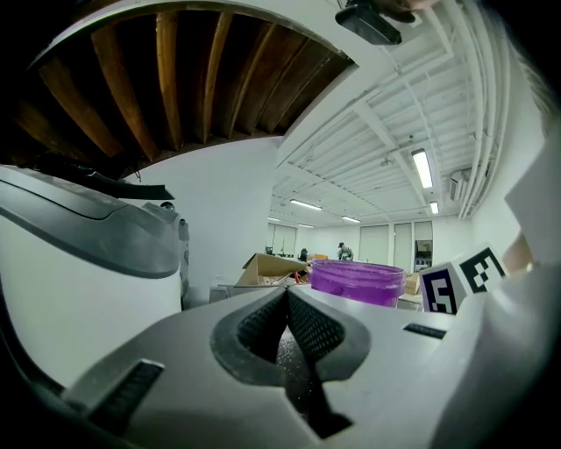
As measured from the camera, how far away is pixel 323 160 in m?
2.261

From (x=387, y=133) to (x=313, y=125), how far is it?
98.9cm

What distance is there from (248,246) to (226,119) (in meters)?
1.344

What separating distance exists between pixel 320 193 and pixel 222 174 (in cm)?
289.6

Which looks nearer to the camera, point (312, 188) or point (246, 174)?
point (246, 174)

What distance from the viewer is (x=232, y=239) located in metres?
1.385

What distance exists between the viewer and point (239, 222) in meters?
1.433

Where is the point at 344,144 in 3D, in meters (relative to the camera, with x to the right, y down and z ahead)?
(0.932, -1.225, 1.757)

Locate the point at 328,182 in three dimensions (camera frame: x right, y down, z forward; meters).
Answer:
(1.076, -0.983, 3.015)

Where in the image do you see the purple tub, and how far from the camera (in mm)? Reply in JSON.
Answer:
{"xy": [357, 281], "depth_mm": 140}

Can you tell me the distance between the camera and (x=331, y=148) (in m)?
1.908

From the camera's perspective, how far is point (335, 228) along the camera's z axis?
5.219 metres

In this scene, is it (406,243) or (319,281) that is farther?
(406,243)

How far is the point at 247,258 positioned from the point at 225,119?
146.9 cm

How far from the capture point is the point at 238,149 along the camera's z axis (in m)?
1.385

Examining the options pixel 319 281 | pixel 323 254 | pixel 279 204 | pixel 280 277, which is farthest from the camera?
pixel 323 254

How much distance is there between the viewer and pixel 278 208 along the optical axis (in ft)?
14.780

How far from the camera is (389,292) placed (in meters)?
0.130
